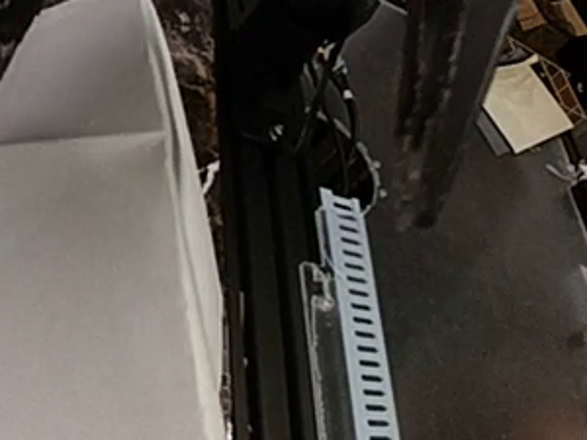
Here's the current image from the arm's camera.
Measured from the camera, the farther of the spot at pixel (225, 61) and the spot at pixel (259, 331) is the spot at pixel (225, 61).
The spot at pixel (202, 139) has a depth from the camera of 47.8 cm.
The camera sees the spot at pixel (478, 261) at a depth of 59.9 cm.
